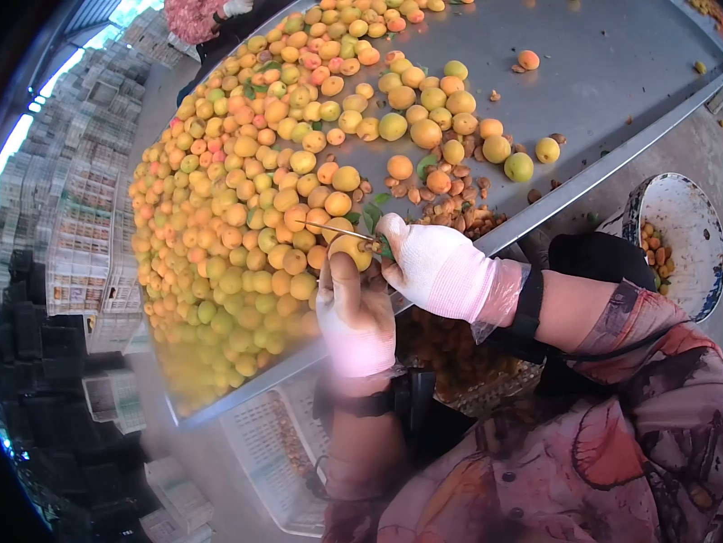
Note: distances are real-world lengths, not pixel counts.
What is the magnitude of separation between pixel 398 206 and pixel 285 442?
0.892m

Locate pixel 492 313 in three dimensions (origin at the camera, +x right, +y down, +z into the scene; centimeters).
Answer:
(11.3, 3.7, 22.2)

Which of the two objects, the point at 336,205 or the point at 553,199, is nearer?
the point at 553,199

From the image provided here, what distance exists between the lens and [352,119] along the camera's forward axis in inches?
17.06

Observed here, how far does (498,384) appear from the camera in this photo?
21.24 inches

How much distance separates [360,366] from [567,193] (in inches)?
12.83

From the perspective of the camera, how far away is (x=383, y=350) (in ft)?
0.878

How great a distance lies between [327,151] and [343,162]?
0.040 meters

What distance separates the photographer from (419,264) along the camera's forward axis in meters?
0.229

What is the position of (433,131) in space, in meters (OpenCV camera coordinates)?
(0.103, -0.212, 0.371)

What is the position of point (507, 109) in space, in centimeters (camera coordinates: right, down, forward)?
(23.2, -27.4, 36.0)

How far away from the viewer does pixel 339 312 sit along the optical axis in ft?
0.841

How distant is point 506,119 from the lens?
0.360 metres

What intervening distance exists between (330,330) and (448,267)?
12.5 cm

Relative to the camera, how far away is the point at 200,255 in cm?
52.6

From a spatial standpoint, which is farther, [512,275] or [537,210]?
[537,210]

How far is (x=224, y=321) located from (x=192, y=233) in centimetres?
22.6

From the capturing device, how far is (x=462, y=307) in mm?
233

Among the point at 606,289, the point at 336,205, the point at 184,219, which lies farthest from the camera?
the point at 184,219

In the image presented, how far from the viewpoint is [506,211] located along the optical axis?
1.146ft

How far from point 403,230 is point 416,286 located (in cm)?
4.9

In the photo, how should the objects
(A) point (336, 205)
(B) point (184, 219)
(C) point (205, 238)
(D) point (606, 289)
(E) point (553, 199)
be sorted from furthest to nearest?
(B) point (184, 219) → (C) point (205, 238) → (A) point (336, 205) → (E) point (553, 199) → (D) point (606, 289)

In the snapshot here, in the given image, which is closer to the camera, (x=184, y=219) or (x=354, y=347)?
(x=354, y=347)
